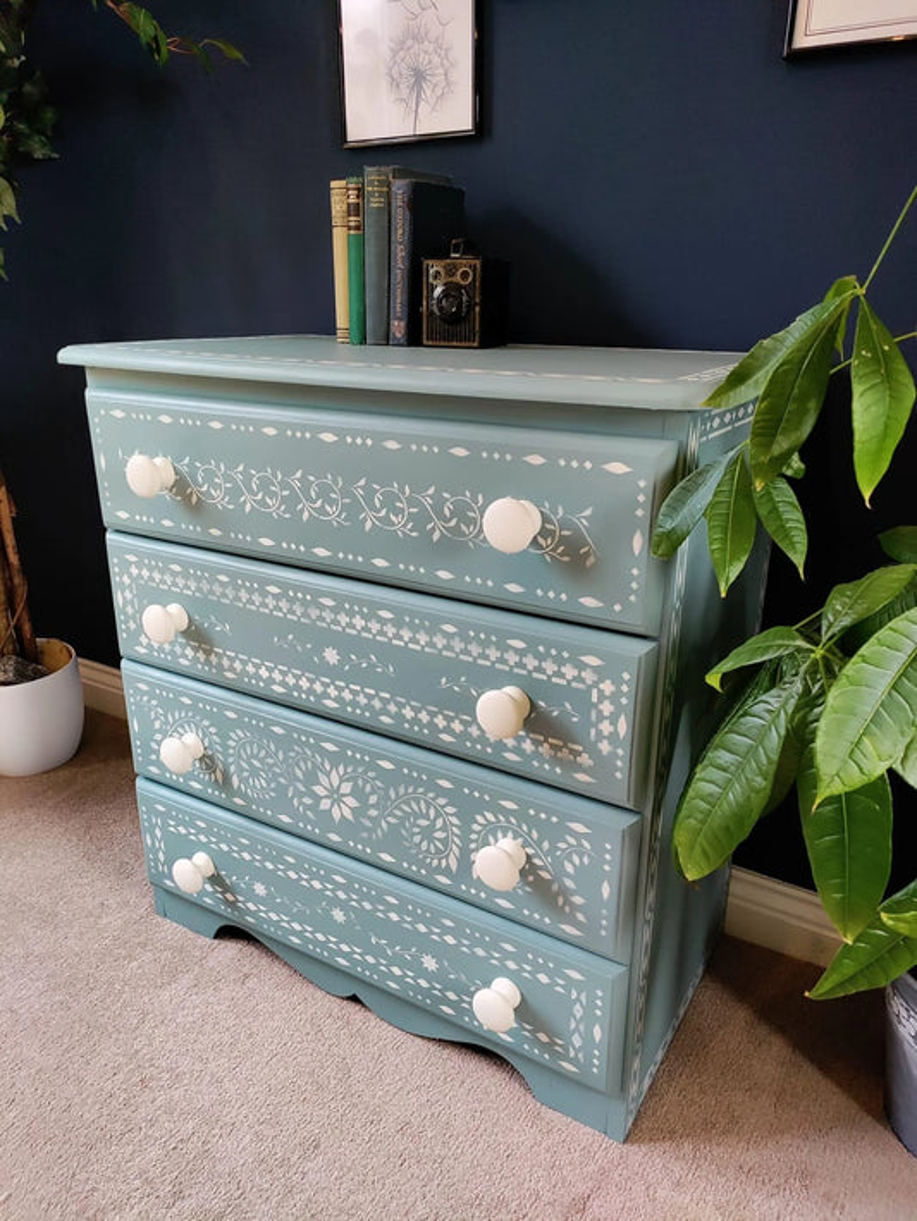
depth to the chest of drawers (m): 1.27
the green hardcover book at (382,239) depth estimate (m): 1.47
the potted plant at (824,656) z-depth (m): 1.11
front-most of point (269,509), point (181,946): point (269,509)
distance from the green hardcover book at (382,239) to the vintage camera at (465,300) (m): 0.13
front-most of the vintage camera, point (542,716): point (542,716)
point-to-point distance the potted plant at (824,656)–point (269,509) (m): 0.58
